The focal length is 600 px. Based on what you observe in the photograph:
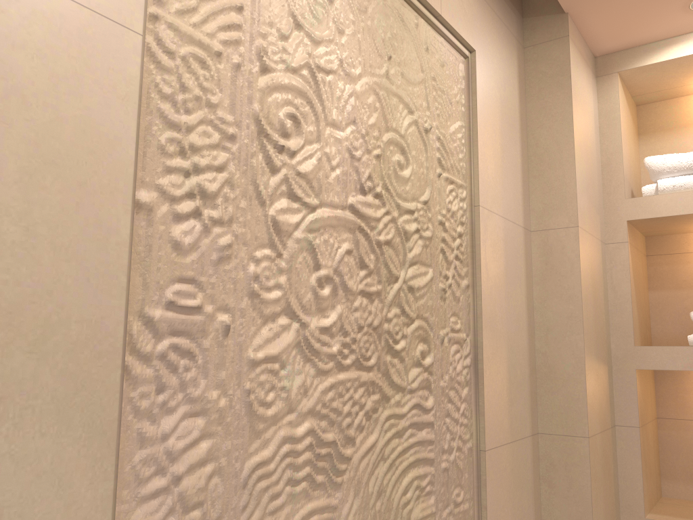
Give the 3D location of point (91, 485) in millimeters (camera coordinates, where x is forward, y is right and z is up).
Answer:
(652, -278, -245)

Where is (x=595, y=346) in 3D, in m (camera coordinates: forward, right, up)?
(1.94, 0.81, -0.28)

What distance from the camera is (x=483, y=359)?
5.12ft

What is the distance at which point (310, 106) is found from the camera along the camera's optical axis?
1.08 meters

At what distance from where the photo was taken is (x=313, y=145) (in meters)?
1.08

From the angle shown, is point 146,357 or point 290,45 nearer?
point 146,357

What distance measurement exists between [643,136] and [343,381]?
2.02m

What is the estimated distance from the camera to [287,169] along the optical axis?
3.33ft

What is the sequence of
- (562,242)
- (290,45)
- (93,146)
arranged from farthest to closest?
(562,242), (290,45), (93,146)

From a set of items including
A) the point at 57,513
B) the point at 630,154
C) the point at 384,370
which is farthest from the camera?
the point at 630,154

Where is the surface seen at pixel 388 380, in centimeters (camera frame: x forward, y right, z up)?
(123, 9, -25)

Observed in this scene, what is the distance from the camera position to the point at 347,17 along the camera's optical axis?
3.94 feet

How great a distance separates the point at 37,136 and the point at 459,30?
1252 mm

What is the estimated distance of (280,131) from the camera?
3.30 feet

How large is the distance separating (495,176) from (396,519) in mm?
987

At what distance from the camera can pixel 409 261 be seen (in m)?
1.33

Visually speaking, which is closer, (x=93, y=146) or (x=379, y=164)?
(x=93, y=146)

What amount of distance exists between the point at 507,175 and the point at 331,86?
0.86 metres

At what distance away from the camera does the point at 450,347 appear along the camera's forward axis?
4.81 ft

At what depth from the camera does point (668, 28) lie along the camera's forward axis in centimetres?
208

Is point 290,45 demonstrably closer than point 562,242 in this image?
Yes

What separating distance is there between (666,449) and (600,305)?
2.41ft

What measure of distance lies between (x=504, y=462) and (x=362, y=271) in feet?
2.60
